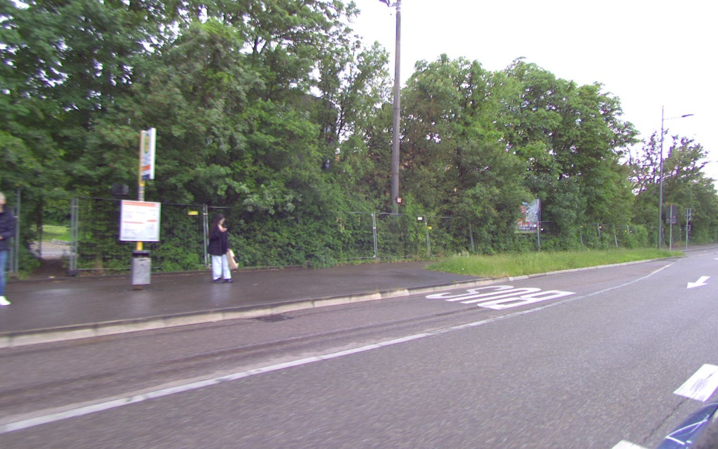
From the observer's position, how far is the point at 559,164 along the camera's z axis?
29389 millimetres

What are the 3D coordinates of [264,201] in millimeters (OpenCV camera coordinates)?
(-2963, -683, 13105)

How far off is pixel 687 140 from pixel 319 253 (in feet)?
172

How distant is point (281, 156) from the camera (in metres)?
14.0

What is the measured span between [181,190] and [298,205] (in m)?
4.12

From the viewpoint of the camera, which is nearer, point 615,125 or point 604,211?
point 615,125

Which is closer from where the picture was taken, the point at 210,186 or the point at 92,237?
the point at 92,237

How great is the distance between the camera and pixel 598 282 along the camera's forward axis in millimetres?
13647

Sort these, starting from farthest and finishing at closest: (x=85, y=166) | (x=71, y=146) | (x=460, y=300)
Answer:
(x=71, y=146) → (x=85, y=166) → (x=460, y=300)

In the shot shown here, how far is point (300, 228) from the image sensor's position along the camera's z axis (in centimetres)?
1487

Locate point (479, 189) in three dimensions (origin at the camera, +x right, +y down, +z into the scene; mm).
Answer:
(5992, -1664, 21338)

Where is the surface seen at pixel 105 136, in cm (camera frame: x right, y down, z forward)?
(-574, -191, 933)

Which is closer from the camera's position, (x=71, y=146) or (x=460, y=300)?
(x=460, y=300)

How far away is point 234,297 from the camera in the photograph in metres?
8.39

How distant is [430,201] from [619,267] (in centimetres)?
883

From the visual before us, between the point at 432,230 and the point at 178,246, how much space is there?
37.5 feet

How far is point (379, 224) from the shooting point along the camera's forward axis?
17676 mm

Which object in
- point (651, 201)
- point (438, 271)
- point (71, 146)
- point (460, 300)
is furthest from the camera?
point (651, 201)

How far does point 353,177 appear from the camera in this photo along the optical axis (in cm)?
2014

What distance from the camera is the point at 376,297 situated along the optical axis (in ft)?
32.5

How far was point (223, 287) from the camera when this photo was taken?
997cm

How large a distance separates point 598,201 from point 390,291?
27.3 metres

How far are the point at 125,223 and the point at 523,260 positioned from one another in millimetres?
13288
